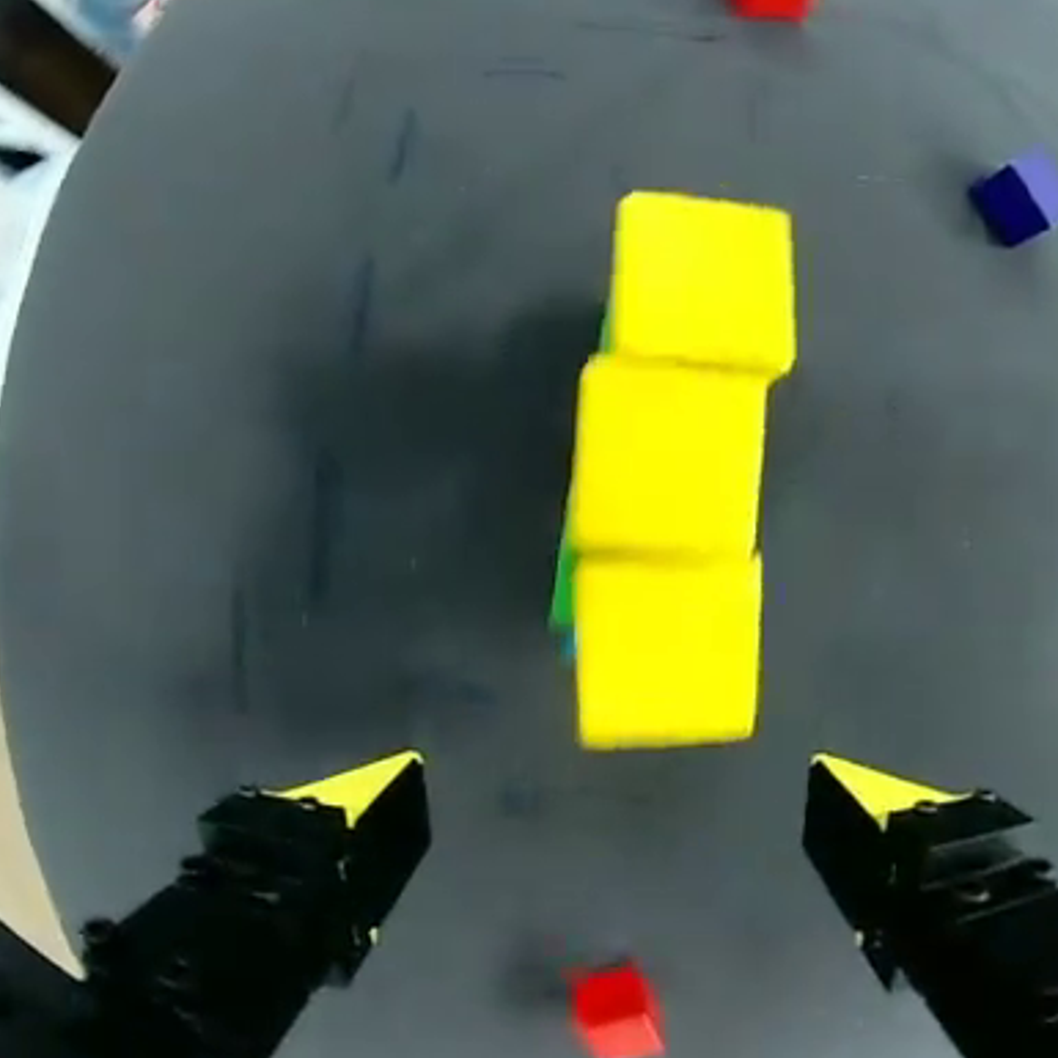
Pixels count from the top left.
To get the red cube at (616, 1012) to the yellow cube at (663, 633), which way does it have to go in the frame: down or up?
up

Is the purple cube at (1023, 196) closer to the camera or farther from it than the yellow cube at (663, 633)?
farther

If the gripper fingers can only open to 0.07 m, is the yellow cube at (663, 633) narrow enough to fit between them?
yes

